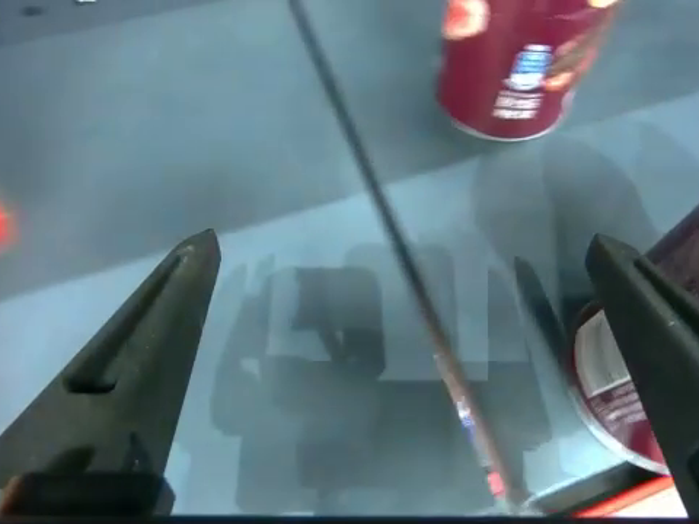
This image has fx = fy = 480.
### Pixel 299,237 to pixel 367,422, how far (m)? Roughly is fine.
0.08

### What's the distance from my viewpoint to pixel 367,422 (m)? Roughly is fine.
0.17

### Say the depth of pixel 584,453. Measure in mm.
161

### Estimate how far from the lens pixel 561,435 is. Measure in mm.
164

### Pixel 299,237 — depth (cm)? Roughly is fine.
21

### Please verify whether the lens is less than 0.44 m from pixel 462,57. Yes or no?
Yes.

